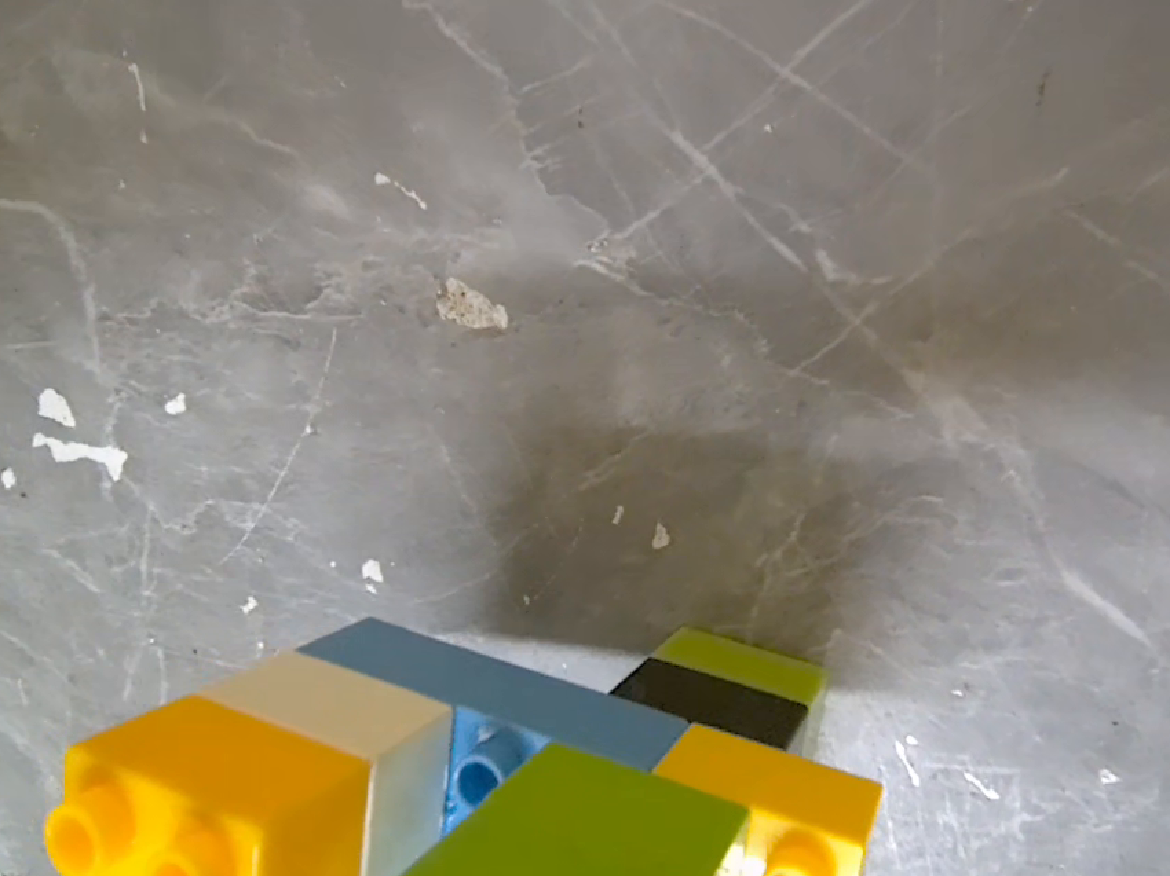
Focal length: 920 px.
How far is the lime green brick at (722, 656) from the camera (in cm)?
18.0
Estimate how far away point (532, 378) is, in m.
0.190
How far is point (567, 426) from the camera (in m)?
0.190
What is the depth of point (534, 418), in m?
0.191
